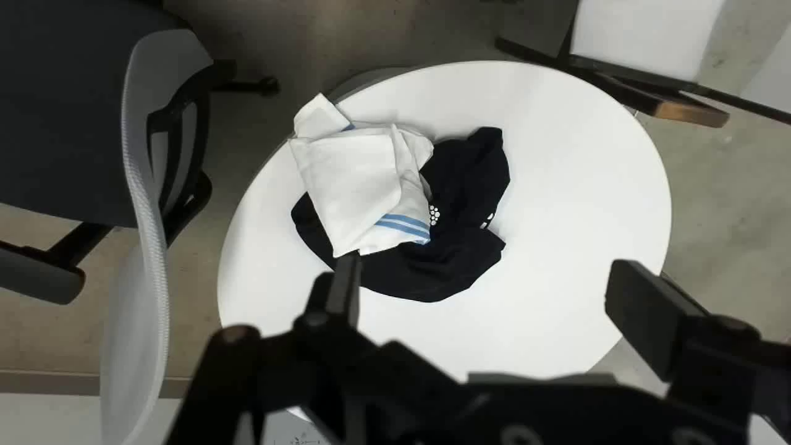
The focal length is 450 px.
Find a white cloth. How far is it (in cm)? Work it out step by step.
Location: (352, 182)
Edges: (301, 184), (429, 159)
Size in pixels = sqrt((429 - 301)^2 + (184 - 159)^2) = 130 px
Actual size: about 20.8 cm
Depth = focal length * actual size / size in pixels = 450 * 20.8 / 130 = 72.0 cm
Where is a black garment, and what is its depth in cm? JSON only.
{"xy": [426, 271], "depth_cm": 79.8}
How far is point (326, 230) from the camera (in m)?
0.708
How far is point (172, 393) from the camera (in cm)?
191.8
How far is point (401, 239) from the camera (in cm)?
69.9
